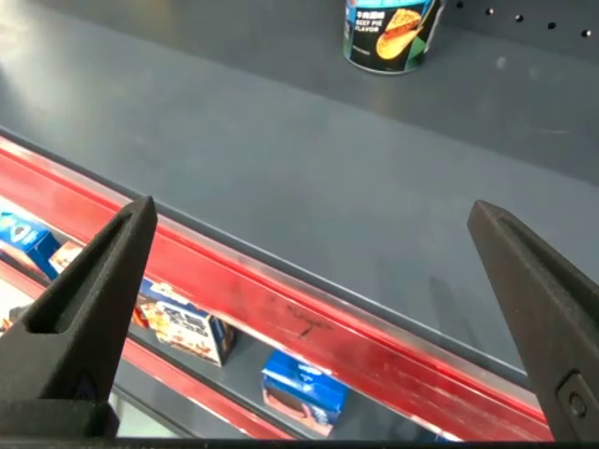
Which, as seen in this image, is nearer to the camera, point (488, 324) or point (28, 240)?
point (488, 324)

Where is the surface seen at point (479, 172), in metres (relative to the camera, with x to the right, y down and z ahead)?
(0.115, -0.033, 0.264)

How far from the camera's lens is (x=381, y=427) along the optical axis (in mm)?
521

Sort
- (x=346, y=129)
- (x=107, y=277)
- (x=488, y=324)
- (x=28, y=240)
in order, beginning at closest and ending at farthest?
(x=107, y=277) → (x=488, y=324) → (x=346, y=129) → (x=28, y=240)

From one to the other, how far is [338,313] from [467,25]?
1.058ft

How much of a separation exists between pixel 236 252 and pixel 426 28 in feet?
0.78

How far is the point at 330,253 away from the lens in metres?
0.23

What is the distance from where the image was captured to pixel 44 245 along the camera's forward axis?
55.6 centimetres

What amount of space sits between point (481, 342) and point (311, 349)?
0.278ft

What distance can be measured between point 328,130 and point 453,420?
0.19m

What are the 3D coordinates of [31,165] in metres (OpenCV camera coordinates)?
(-0.171, -0.038, 0.255)

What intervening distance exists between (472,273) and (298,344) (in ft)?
0.33

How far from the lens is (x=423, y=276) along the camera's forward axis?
8.68 inches

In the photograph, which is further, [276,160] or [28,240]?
[28,240]

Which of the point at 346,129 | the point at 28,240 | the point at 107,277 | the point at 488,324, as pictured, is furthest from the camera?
the point at 28,240

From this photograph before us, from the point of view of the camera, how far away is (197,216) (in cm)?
23.8

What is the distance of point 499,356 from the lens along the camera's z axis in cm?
19.7

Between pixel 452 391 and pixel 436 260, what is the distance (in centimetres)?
6.7

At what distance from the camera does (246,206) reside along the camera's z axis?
0.797 ft

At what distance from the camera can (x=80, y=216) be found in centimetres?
24.9

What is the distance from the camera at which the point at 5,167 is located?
26.2cm

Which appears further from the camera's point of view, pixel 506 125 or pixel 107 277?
pixel 506 125

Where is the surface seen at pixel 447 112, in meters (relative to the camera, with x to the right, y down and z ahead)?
(0.107, -0.081, 0.300)
